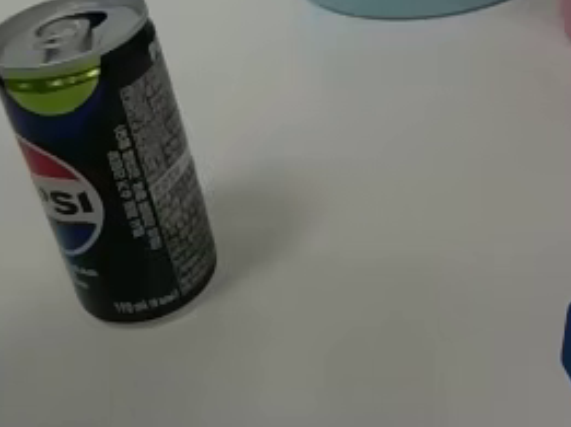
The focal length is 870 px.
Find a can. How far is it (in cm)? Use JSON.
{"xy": [90, 101], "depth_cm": 24.9}
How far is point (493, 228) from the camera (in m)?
0.300
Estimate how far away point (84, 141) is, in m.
0.254
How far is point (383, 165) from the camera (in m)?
0.345
